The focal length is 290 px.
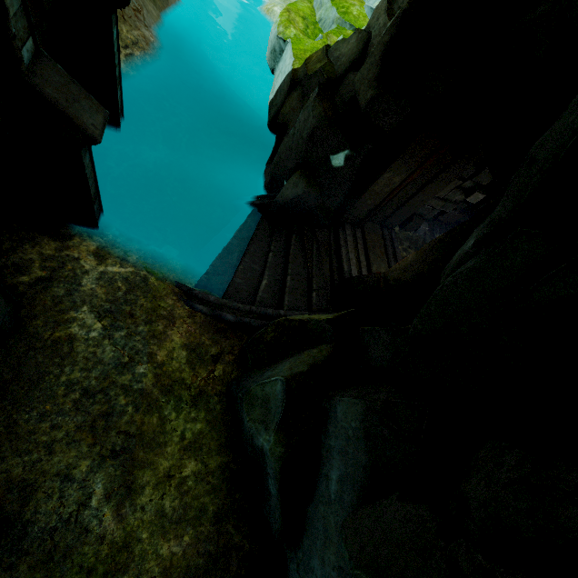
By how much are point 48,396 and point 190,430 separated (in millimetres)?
2334

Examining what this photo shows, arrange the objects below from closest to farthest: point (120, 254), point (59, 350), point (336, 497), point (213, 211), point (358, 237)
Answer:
1. point (336, 497)
2. point (59, 350)
3. point (120, 254)
4. point (358, 237)
5. point (213, 211)

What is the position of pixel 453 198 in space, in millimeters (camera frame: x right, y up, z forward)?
(4365, 2397, 7711)

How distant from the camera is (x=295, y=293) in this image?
24.0 ft

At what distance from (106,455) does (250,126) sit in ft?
36.9

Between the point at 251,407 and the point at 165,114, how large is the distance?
9.80 m

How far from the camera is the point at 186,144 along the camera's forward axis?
9590 millimetres

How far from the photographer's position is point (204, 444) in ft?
17.2

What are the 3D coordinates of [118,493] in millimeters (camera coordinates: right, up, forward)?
(-2670, -3206, 4549)

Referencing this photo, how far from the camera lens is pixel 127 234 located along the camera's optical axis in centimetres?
725

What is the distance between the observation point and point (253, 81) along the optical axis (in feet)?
41.1

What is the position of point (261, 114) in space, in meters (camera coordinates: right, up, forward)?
(-1.14, 7.09, 11.85)

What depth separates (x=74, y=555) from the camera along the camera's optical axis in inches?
161

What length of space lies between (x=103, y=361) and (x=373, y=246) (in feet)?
21.7

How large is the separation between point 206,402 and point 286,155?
647 cm

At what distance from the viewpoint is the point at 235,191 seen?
9.71 meters

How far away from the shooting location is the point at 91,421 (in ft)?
15.8

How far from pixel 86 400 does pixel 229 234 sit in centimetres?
532

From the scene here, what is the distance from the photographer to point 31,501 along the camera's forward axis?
4.18m

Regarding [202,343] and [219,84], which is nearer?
[202,343]

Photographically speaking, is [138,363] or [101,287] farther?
[101,287]

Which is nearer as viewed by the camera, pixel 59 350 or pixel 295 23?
pixel 59 350

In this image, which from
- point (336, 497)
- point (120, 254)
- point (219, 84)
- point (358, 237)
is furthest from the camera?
point (219, 84)
